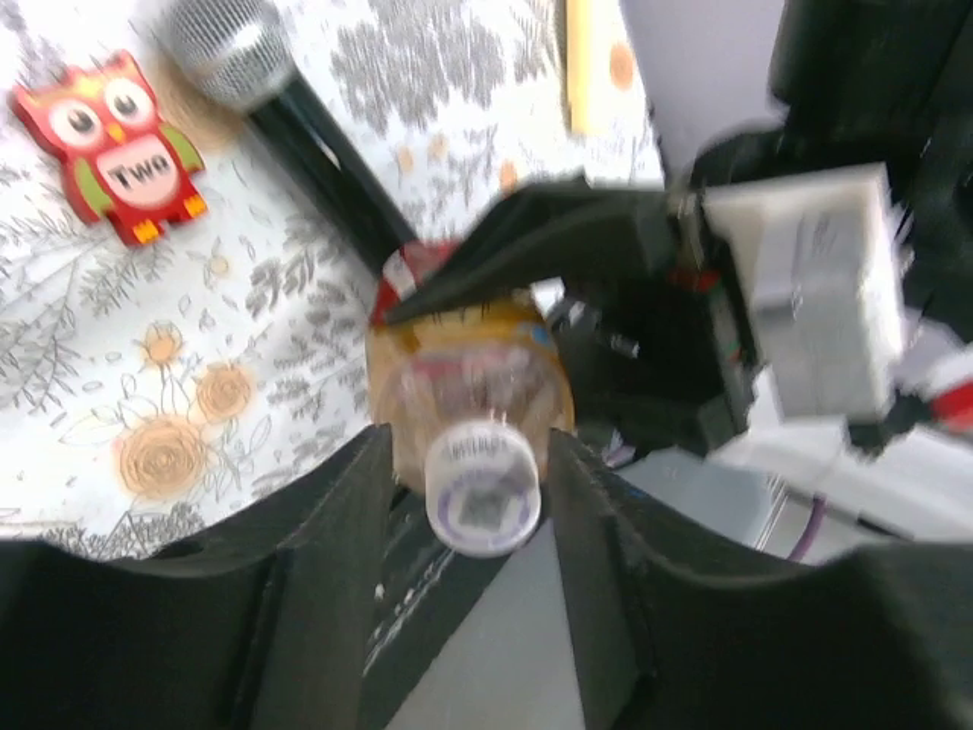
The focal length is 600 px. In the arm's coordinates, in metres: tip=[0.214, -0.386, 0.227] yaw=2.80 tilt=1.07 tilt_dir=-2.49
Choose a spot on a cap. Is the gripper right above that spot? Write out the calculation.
Cap: at (481, 463)
Where the gripper would land: (466, 442)
Gap right in the picture ≈ 0.001 m
Gap up in the picture ≈ -0.005 m
Picture right, in the arm's axes = (cos(yaw), sin(yaw)) = (cos(2.80), sin(2.80)) = (-0.942, 0.335)
Picture up, in the arm's axes = (-sin(yaw), cos(yaw)) = (-0.335, -0.942)
Move = gap right · picture right + gap up · picture up = 0.001 · (-0.942, 0.335) + (-0.005) · (-0.335, -0.942) = (0.001, 0.005) m
New position = tip + move = (0.214, -0.386) + (0.001, 0.005) = (0.215, -0.381) m
Length of the move = √(0.001² + 0.005²) = 0.005 m
Lined up (within 0.02 m)? 0.005 < 0.02, so yes
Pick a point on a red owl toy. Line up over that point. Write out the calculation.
Red owl toy: at (129, 163)
Where the gripper would land: (466, 442)
Gap right in the picture ≈ -0.029 m
Gap up in the picture ≈ 0.099 m
Picture right, in the arm's axes = (cos(yaw), sin(yaw)) = (cos(2.80), sin(2.80)) = (-0.942, 0.335)
Picture up, in the arm's axes = (-sin(yaw), cos(yaw)) = (-0.335, -0.942)
Move = gap right · picture right + gap up · picture up = -0.029 · (-0.942, 0.335) + 0.099 · (-0.335, -0.942) = (-0.006, -0.103) m
New position = tip + move = (0.214, -0.386) + (-0.006, -0.103) = (0.208, -0.489) m
Length of the move = √((-0.006)² + (-0.103)²) = 0.103 m
Already lined up (within 0.02 m)? 0.103 ≥ 0.02, so no
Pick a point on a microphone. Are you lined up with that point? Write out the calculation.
Microphone: at (228, 46)
Where the gripper would land: (466, 442)
Gap right in the picture ≈ 0.001 m
Gap up in the picture ≈ 0.147 m
Picture right, in the arm's axes = (cos(yaw), sin(yaw)) = (cos(2.80), sin(2.80)) = (-0.942, 0.335)
Picture up, in the arm's axes = (-sin(yaw), cos(yaw)) = (-0.335, -0.942)
Move = gap right · picture right + gap up · picture up = 0.001 · (-0.942, 0.335) + 0.147 · (-0.335, -0.942) = (-0.050, -0.138) m
New position = tip + move = (0.214, -0.386) + (-0.050, -0.138) = (0.164, -0.524) m
Length of the move = √((-0.050)² + (-0.138)²) = 0.147 m
Lined up (within 0.02 m)? 0.147 ≥ 0.02, so no
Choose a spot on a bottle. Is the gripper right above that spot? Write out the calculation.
Bottle: at (467, 384)
Where the gripper would land: (466, 442)
Gap right in the picture ≈ 0.022 m
Gap up in the picture ≈ 0.012 m
Picture right, in the arm's axes = (cos(yaw), sin(yaw)) = (cos(2.80), sin(2.80)) = (-0.942, 0.335)
Picture up, in the arm's axes = (-sin(yaw), cos(yaw)) = (-0.335, -0.942)
Move = gap right · picture right + gap up · picture up = 0.022 · (-0.942, 0.335) + 0.012 · (-0.335, -0.942) = (-0.025, -0.004) m
New position = tip + move = (0.214, -0.386) + (-0.025, -0.004) = (0.189, -0.390) m
Length of the move = √((-0.025)² + (-0.004)²) = 0.025 m
Lined up (within 0.02 m)? 0.025 ≥ 0.02, so no
